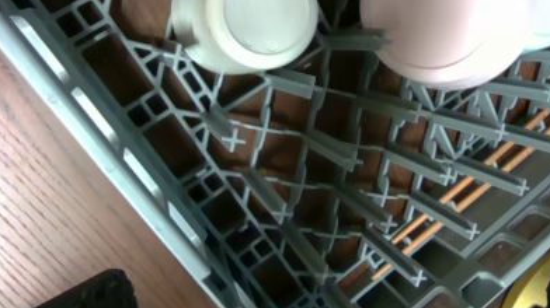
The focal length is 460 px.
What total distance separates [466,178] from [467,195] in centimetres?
1.9

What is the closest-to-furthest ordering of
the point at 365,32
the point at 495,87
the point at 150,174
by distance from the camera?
the point at 150,174 → the point at 365,32 → the point at 495,87

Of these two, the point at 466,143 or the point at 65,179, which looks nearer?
the point at 65,179

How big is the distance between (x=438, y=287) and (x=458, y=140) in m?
0.13

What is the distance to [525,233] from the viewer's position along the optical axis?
1.198 feet

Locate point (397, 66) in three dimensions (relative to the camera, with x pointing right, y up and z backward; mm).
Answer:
(82, 59, -295)

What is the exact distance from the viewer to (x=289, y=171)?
1.201 feet

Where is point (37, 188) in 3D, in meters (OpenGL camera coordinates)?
(-0.155, -0.022, -0.323)

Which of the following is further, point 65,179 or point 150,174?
point 65,179

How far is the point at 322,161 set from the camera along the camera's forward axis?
0.37 meters

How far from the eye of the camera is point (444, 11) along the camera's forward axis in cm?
26.7

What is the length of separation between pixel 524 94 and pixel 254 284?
0.902ft

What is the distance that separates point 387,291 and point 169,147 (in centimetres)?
22.5

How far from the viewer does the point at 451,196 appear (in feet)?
1.35

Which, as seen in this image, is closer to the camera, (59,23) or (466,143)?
(59,23)

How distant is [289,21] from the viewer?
0.767ft

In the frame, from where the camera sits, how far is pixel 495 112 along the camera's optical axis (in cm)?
40.8

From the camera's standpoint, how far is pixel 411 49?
0.28 metres

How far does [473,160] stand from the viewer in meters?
0.39

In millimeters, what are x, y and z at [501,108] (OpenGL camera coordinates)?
(214, 43, -405)

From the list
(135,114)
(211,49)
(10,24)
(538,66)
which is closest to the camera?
(10,24)

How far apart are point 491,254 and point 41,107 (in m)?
0.35

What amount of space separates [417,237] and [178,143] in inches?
9.01
